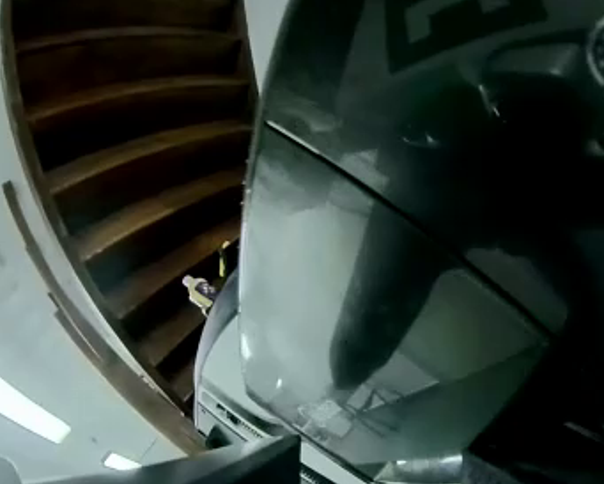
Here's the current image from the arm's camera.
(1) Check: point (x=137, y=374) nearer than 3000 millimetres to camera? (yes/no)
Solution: yes
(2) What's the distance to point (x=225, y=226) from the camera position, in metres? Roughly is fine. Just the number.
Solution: 1.67
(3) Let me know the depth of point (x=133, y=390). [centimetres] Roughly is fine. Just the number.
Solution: 129
